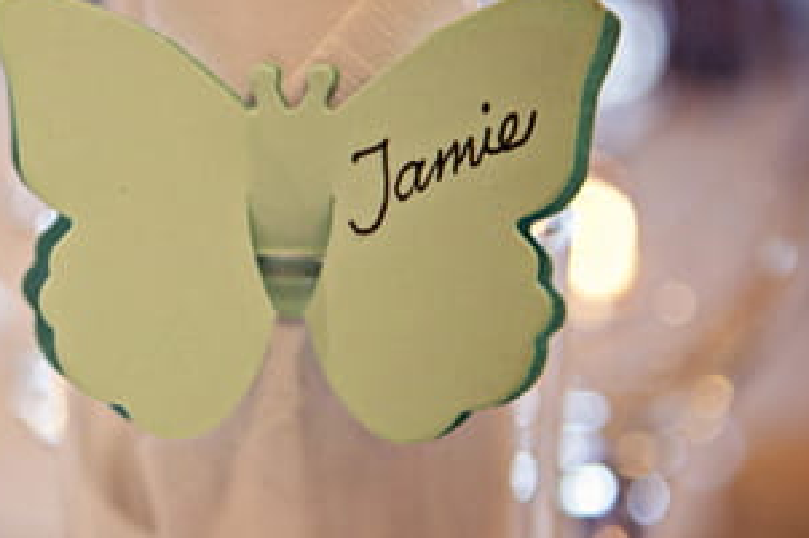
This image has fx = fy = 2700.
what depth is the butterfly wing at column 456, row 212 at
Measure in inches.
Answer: 12.6 inches
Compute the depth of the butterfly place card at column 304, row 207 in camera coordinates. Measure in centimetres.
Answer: 33.1 centimetres
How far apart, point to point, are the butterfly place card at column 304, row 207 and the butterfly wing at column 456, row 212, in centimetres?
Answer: 2.0 centimetres
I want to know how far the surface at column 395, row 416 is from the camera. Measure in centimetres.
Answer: 32.3 centimetres
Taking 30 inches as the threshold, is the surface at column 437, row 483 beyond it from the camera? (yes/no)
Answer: no
